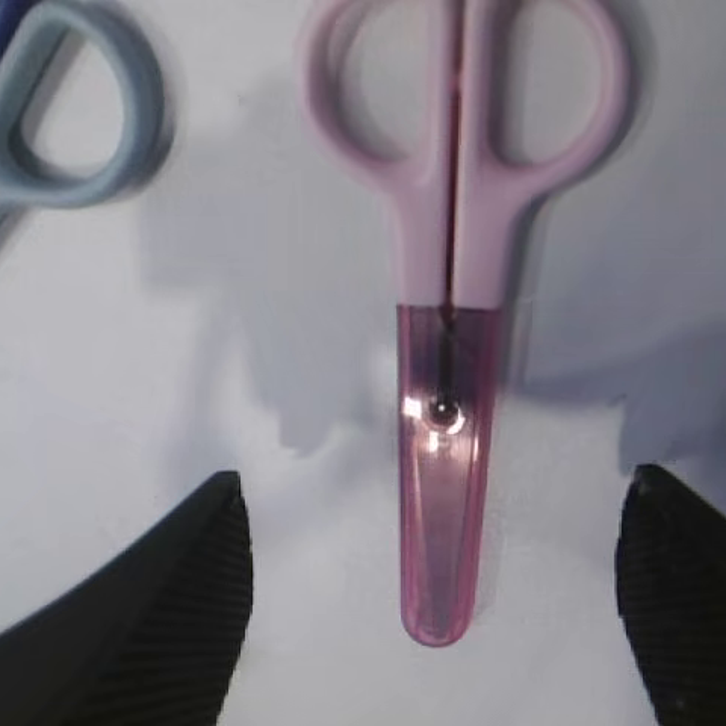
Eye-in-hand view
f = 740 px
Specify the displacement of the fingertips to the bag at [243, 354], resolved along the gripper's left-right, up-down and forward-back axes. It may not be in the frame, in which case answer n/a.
n/a
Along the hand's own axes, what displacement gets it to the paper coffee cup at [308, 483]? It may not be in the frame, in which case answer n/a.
n/a
